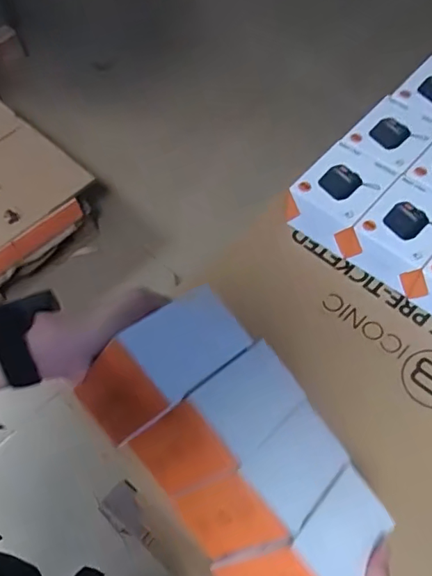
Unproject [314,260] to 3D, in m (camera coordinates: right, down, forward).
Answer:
(0.133, -0.033, 0.679)

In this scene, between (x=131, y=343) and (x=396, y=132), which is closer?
(x=131, y=343)

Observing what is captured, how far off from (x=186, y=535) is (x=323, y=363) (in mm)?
775

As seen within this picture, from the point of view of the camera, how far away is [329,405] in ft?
2.010

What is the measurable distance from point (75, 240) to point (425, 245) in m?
1.244

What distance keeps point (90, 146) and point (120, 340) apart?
189.1 cm

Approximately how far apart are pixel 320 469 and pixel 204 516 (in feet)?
0.341

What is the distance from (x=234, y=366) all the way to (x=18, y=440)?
1169mm

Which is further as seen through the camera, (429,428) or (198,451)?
(429,428)

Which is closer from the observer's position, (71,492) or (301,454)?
(301,454)

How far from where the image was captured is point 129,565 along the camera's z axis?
1149 millimetres

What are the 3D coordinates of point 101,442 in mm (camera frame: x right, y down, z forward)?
(-300, 409, 1293)

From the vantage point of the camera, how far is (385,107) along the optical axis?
2.342 feet

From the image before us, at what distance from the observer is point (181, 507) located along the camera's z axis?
0.403 m

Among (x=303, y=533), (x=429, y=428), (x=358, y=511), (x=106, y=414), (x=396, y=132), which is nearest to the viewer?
(x=303, y=533)

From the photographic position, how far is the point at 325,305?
0.636 metres

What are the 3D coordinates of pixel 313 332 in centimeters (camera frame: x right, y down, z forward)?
(12.5, 5.8, 63.1)

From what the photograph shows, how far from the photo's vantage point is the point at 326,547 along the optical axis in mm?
320

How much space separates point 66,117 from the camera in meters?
2.104

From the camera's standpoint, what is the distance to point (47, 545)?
3.866 feet

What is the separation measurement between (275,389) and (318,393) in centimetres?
24.7

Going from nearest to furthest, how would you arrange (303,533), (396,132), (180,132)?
(303,533), (396,132), (180,132)

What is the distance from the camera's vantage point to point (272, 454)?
35.5cm
